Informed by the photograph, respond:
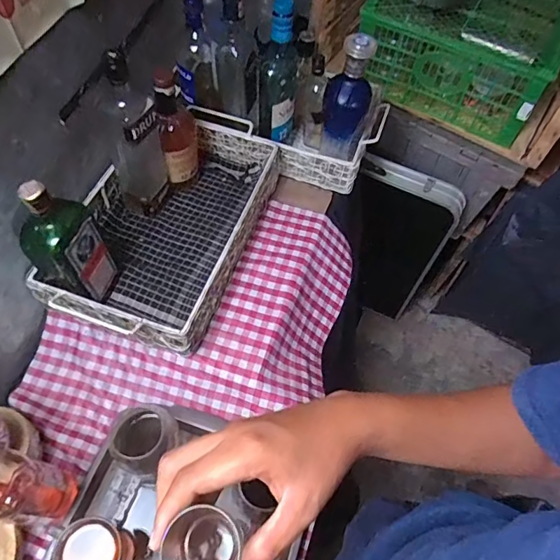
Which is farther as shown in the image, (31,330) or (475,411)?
(31,330)

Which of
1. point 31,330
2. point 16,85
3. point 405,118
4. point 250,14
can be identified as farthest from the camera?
point 405,118

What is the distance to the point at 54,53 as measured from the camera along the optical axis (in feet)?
1.953

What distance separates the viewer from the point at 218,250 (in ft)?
2.656

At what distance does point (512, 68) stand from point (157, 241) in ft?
2.590

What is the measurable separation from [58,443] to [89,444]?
0.042 m

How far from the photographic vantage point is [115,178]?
0.790m

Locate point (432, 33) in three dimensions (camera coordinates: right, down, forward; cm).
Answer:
(31.3, -50.3, 95.3)

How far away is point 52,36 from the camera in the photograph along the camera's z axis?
0.583m

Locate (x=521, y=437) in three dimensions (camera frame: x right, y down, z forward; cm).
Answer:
(19.7, 12.9, 38.1)

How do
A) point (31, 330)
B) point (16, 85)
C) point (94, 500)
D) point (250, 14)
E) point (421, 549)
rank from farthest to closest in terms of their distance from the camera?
point (250, 14)
point (31, 330)
point (94, 500)
point (16, 85)
point (421, 549)

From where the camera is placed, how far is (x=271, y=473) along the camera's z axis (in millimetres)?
291

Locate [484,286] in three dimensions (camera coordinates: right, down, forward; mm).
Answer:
(617, 20, 1409)

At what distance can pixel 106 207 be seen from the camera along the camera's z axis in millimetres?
794

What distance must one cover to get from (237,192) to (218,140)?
0.102 metres

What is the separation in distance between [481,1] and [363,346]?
0.945 meters

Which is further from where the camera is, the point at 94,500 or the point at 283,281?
the point at 283,281

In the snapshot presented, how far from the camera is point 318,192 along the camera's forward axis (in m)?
0.885

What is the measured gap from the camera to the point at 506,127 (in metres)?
1.035

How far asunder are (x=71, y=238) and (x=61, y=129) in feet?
0.527

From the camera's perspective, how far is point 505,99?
1005 millimetres

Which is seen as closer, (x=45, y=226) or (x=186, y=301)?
(x=45, y=226)

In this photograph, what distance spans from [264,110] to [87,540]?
0.722m
